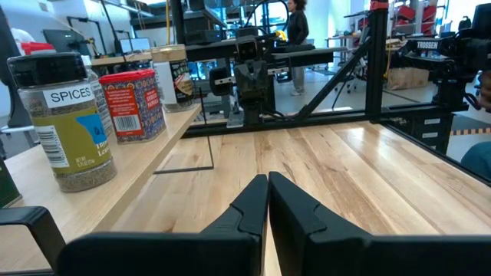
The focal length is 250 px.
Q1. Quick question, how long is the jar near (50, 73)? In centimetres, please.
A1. 10.7

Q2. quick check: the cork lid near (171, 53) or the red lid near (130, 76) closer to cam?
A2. red lid

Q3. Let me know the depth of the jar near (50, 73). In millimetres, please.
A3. 183

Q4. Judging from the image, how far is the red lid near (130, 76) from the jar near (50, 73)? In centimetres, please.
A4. 10.9

